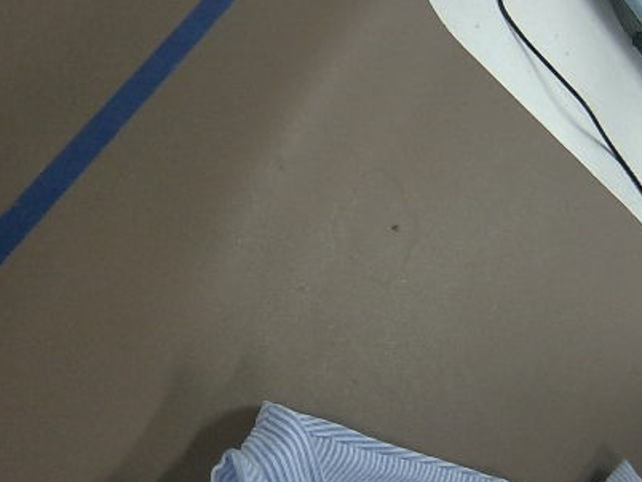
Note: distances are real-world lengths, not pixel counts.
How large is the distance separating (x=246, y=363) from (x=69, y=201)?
85 mm

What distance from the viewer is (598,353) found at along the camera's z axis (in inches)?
14.75

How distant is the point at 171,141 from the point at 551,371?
0.207 m

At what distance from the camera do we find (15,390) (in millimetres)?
231

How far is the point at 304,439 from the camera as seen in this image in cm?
27.5

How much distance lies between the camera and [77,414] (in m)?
0.238

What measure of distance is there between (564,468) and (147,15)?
26.9cm

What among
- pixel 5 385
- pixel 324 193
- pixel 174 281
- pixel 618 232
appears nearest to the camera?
pixel 5 385

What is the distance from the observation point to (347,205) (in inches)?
12.44

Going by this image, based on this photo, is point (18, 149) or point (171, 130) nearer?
point (18, 149)

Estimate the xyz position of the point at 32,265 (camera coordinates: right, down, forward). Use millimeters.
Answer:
(-94, 8, 242)

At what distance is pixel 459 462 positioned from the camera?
0.313 meters

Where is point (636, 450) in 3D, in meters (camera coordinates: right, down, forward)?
(0.155, 0.103, 0.371)

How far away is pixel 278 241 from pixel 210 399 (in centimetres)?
6.7

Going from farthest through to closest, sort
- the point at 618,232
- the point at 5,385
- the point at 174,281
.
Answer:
the point at 618,232
the point at 174,281
the point at 5,385

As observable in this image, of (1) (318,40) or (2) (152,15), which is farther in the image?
(1) (318,40)

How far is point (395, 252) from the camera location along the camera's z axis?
324mm

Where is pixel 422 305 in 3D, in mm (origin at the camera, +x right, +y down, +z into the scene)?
(44, 28, 324)

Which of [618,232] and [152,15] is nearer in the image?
[152,15]

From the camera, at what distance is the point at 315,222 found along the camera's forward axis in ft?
1.001

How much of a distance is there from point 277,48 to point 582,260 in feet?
0.633

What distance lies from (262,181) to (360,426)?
104mm

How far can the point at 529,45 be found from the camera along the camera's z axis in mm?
584
